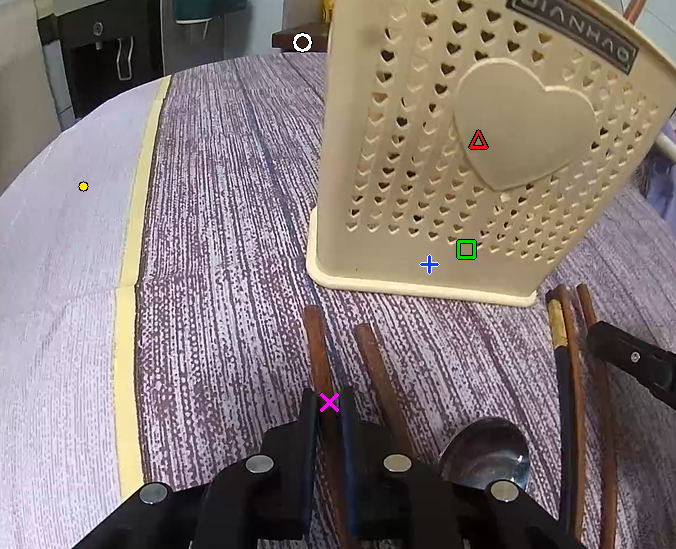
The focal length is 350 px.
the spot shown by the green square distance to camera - 14.8 cm
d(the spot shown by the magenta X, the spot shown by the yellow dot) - 23.2 cm
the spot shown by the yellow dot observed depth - 20.0 cm
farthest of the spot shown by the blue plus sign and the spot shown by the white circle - the spot shown by the white circle
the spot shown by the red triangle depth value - 10.3 cm
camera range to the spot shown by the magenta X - 12.7 cm
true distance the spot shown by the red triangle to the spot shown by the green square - 5.7 cm
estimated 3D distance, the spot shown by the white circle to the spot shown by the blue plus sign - 71.2 cm
